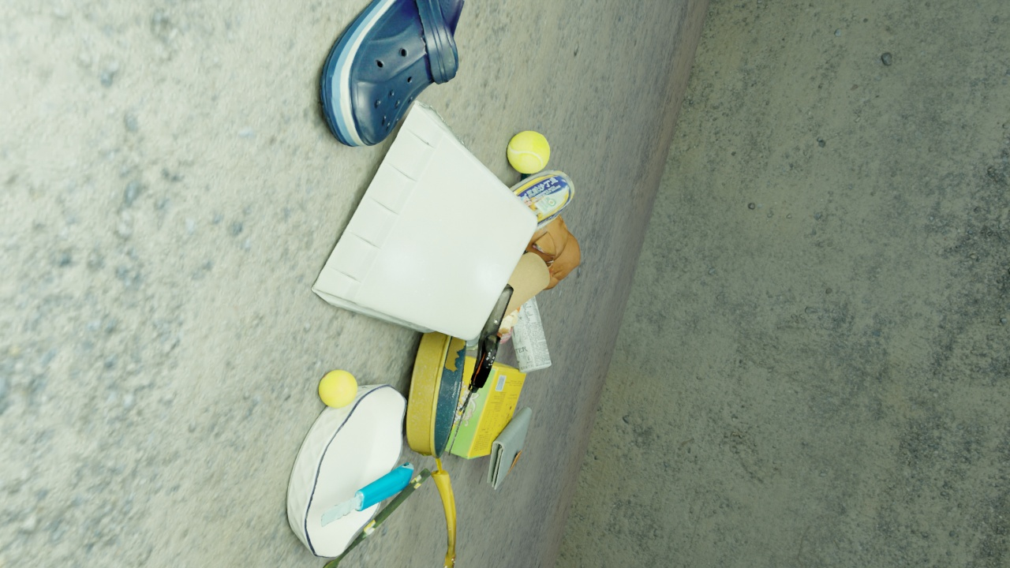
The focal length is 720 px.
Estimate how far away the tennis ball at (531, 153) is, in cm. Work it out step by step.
Edge pixels: (526, 130), (526, 175)
Actual size across the view ~ 6.9 cm
Apparent size = 175 - 130 = 45 px
Distance from the camera = focal length * actual size / apparent size = 720 * 6.9 / 45 = 110.4 cm
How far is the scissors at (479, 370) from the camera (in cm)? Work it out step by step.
Edge pixels: (497, 300), (451, 448)
Actual size across the view ~ 18.8 cm
Apparent size = sqrt((497 - 451)**2 + (448 - 300)**2) = 155 px
Distance from the camera = focal length * actual size / apparent size = 720 * 18.8 / 155 = 87.3 cm
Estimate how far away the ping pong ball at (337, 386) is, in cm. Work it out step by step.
Edge pixels: (317, 389), (357, 389)
Actual size across the view ~ 4.3 cm
Apparent size = 357 - 317 = 40 px
Distance from the camera = focal length * actual size / apparent size = 720 * 4.3 / 40 = 77.4 cm
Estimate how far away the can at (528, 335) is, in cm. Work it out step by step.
Edge pixels: (523, 304), (537, 370)
Actual size across the view ~ 11.9 cm
Apparent size = sqrt((537 - 523)**2 + (370 - 304)**2) = 67 px
Distance from the camera = focal length * actual size / apparent size = 720 * 11.9 / 67 = 127.9 cm
